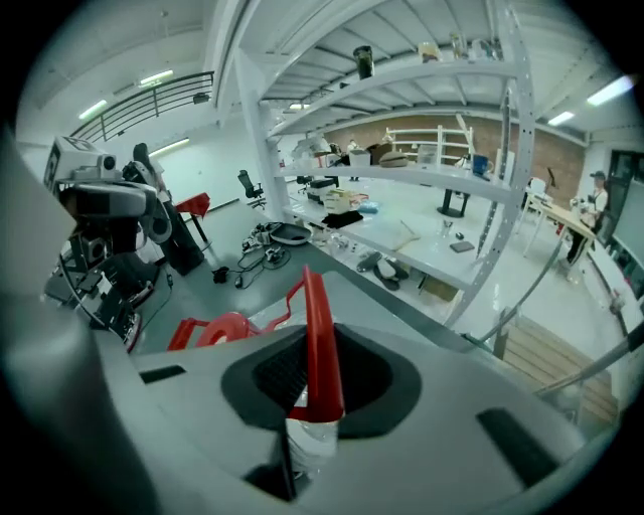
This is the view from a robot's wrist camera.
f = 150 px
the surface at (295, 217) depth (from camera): 214 centimetres.
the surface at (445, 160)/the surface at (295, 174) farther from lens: The surface at (445, 160).
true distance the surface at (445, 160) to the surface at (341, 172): 542 centimetres.
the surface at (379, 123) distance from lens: 476 centimetres.
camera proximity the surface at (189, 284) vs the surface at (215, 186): The surface at (189, 284).
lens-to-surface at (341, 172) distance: 84 centimetres.
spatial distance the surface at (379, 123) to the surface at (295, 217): 599 centimetres.
